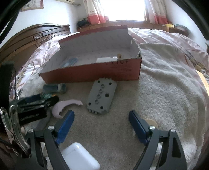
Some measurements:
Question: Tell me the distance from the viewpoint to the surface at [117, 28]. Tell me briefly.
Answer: Close to 199 mm.

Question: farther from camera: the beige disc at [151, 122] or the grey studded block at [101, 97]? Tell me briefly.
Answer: The grey studded block, it's more distant.

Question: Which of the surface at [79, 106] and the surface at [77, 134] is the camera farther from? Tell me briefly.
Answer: The surface at [79, 106] sits farther back.

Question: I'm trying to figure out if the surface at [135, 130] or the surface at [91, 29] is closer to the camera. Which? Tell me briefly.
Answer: The surface at [135, 130], I think.

